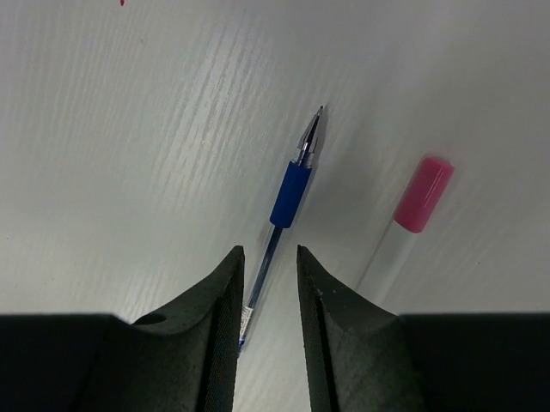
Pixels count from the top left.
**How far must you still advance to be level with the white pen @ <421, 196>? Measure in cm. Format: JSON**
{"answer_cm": 1.2}

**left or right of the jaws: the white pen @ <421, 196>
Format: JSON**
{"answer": "right"}

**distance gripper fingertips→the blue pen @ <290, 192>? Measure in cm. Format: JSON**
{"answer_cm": 2.9}

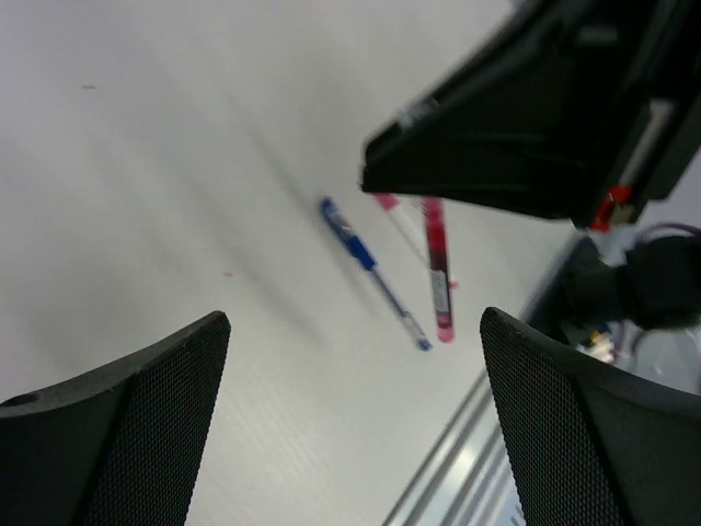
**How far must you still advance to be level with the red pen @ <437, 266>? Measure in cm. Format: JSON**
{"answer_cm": 5.0}

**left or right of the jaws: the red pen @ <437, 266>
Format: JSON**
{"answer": "right"}

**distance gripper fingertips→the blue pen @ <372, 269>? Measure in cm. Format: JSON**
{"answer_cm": 19.6}

